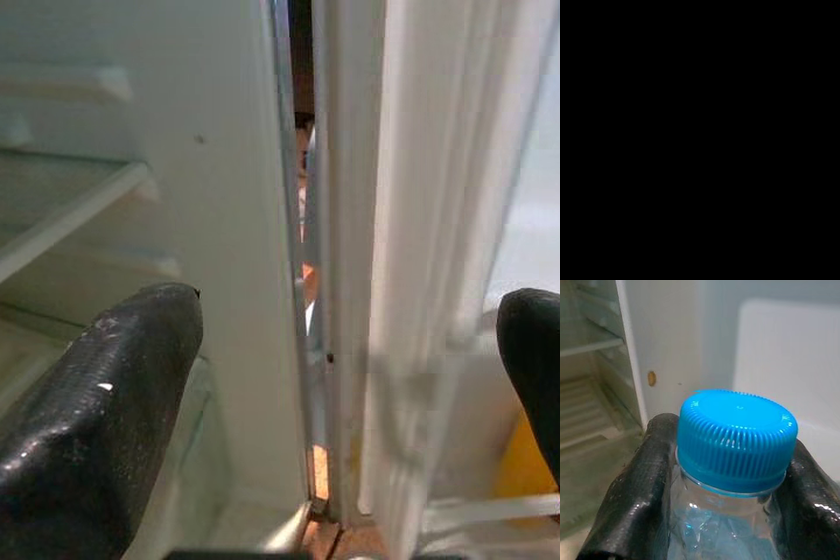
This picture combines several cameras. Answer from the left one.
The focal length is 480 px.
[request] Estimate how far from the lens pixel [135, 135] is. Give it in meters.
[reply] It's roughly 0.270 m from the lens.
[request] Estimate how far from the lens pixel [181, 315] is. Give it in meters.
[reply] It's roughly 0.092 m from the lens.
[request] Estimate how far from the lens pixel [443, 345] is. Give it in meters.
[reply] It's roughly 0.213 m from the lens.
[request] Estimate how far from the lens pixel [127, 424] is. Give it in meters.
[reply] It's roughly 0.067 m from the lens.
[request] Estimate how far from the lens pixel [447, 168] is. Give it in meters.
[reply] It's roughly 0.170 m from the lens.
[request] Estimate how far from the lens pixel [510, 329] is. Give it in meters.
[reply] It's roughly 0.093 m from the lens.
